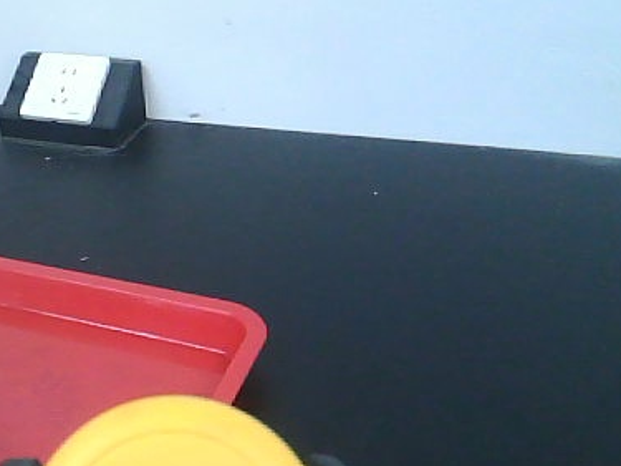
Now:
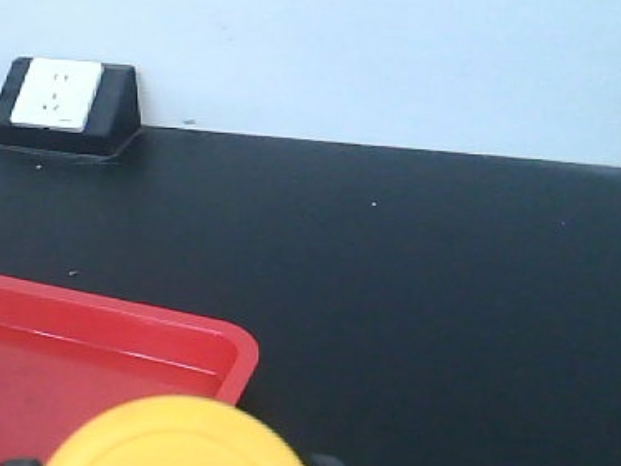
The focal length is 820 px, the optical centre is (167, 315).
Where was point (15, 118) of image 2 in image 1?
[24, 111]
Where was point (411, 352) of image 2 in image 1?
[412, 332]
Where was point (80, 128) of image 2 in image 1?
[87, 121]
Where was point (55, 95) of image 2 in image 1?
[63, 89]
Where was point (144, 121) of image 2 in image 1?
[150, 115]
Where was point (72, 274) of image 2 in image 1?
[83, 259]
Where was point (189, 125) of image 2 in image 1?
[194, 118]
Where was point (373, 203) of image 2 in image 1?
[374, 192]
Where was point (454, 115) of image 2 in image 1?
[453, 107]
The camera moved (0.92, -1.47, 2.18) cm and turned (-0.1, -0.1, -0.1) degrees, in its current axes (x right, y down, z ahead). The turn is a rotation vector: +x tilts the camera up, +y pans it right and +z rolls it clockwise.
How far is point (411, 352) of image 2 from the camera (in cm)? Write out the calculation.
In image 1: (412, 332)
Lens distortion: small
Corrected for the turn = (412, 332) rotated by (0.1, 0.1, 0.1) degrees = (414, 331)
Shift in y = 331 − 352 = -21 px
Pixels from centre = 331 − 315 = 16 px
Depth = (focal length × move down − pixels from centre × move ahead) / shift = (820 × (-1.47) − 16 × 2.18) / (-21) = (-1205.4 − 34.88) / (-21) = -1240.28 / (-21) = 59.1 cm
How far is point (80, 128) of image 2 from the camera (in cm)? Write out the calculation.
In image 1: (87, 121)
Lens distortion: small
Corrected for the turn = (87, 121) rotated by (0.1, 0.1, 0.1) degrees = (89, 119)
Shift in x = 89 − 80 = 9 px, too small to triangulate
Depth by eye ≈ 87.0 cm
